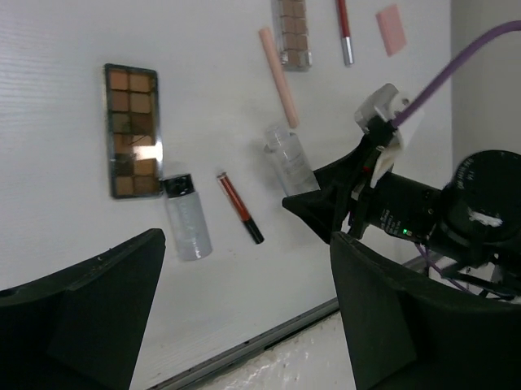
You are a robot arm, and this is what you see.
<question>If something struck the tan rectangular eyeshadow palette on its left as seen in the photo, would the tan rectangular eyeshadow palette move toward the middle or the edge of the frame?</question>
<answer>the middle</answer>
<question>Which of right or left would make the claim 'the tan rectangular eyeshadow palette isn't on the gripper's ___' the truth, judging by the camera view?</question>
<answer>right</answer>
